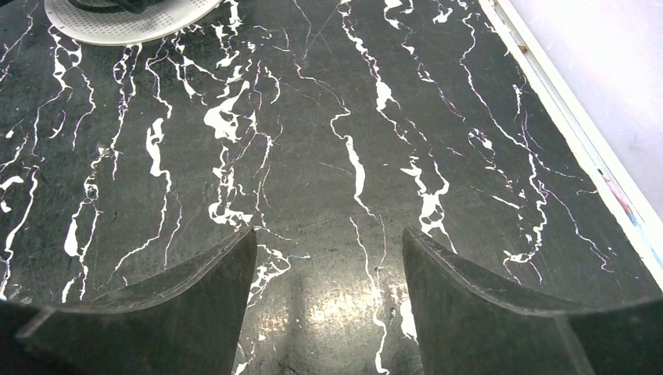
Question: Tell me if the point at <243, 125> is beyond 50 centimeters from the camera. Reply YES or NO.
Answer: NO.

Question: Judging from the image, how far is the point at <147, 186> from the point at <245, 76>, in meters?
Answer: 0.117 meters.

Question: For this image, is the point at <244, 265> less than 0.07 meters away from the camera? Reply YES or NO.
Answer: NO.

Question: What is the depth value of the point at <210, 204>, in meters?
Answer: 0.231 meters.

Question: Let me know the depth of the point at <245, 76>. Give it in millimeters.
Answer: 280 millimeters.

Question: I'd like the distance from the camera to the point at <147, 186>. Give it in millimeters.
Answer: 240 millimeters.

